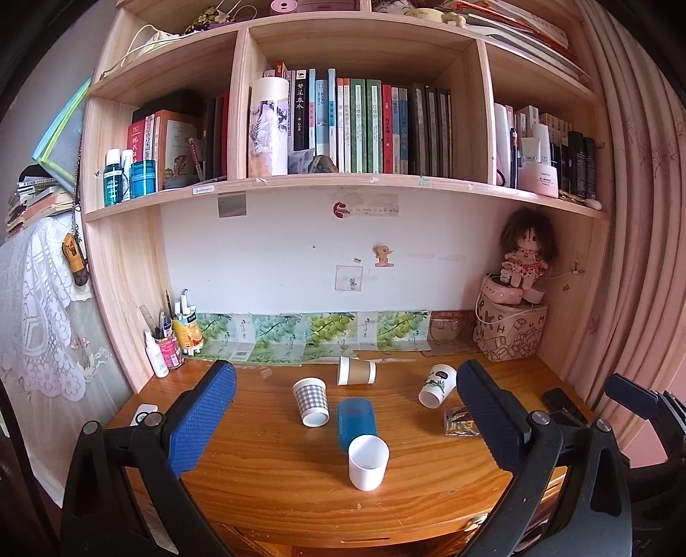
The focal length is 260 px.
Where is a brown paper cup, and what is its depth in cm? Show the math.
Pixel: (355, 370)
Opposite edges: (356, 385), (357, 358)
Size in pixels = √((357 - 356)² + (385 - 358)²) = 27 px
Physical size ≈ 6.3 cm
Depth = focal length × physical size / size in pixels = 260 × 6.3 / 27 = 60.7 cm
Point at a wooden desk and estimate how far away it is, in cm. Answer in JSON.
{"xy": [266, 476], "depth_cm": 35.1}
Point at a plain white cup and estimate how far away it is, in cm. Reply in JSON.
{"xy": [367, 462], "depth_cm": 30.9}
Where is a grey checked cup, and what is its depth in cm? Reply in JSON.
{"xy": [310, 402], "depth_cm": 46.8}
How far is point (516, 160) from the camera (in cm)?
34.3
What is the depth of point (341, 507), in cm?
30.2
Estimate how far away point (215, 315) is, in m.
0.731
